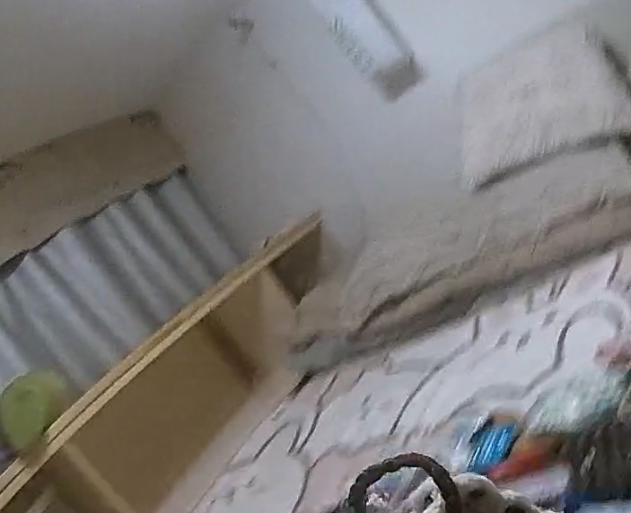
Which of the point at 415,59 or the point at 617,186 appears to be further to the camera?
the point at 415,59

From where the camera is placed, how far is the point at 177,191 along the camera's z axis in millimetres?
1734

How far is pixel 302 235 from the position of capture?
1544mm

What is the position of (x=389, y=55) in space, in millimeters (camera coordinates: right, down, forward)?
(162, -499, 1290)

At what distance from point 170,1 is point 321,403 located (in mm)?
1057

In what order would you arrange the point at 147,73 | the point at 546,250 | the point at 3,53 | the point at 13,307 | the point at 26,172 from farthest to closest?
the point at 147,73 → the point at 26,172 → the point at 13,307 → the point at 3,53 → the point at 546,250

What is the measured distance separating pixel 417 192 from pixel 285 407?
2.268ft

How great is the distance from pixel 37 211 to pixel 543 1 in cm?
133.4

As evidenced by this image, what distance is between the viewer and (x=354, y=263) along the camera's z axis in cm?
126.9

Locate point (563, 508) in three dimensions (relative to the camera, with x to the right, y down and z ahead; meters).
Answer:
(0.207, 0.207, 0.397)

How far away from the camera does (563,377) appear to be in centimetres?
59.9

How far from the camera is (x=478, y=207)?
3.527 ft

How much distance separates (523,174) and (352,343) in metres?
0.503

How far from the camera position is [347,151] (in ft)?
5.057

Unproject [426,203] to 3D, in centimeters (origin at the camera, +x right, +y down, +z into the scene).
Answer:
(24.7, -12.4, 123.9)

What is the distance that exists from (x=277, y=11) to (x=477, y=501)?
154.7cm

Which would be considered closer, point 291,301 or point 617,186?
point 617,186

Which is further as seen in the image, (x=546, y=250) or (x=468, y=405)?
(x=546, y=250)

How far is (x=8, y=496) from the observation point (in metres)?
0.708

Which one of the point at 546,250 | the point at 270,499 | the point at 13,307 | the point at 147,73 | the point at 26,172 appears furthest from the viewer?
the point at 147,73

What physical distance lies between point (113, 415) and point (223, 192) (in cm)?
83.2

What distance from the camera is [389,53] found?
4.230 ft

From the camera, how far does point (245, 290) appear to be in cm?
142.5
